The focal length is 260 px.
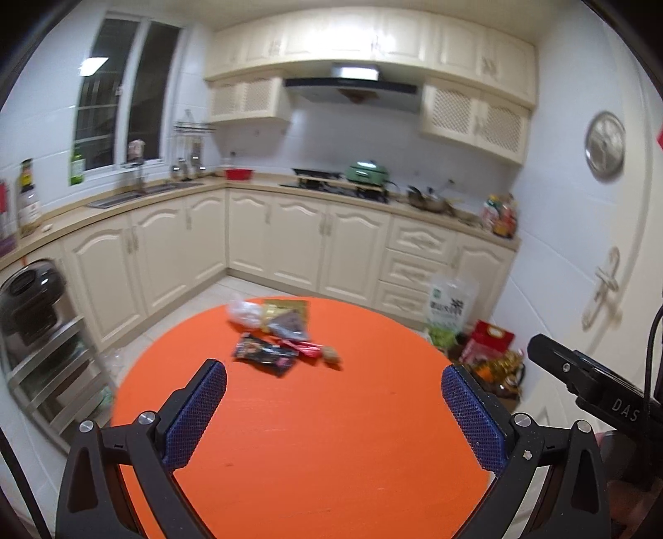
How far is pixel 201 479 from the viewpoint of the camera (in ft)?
0.648

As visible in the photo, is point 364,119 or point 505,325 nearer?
point 505,325

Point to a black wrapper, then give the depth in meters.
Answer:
(265, 354), 0.388 meters

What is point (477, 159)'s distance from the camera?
169.6 cm

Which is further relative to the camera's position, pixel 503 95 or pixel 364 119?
pixel 364 119

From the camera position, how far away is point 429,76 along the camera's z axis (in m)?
1.299

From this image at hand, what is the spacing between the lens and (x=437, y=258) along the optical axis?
1.607m

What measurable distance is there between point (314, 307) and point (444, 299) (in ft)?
4.260

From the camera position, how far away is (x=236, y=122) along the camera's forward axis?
6.711ft

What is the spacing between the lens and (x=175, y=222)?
143.5 centimetres

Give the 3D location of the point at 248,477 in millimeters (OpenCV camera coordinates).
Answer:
(-89, 195, 215)

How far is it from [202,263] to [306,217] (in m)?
0.845

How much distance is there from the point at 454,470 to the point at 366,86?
1.922 metres

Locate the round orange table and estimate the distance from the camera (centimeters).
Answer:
(331, 435), 28.2 centimeters

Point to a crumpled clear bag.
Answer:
(245, 311)

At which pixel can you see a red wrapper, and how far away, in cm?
[304,348], 40.7 cm

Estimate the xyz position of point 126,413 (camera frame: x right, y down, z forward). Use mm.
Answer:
(-267, 157, 233)

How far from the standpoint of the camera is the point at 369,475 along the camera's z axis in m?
0.236

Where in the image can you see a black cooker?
(29, 299)

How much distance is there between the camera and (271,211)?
6.064 ft

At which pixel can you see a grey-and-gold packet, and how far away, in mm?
(287,317), 455 mm

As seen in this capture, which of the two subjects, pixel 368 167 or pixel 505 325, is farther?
pixel 368 167

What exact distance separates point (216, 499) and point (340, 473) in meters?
0.136
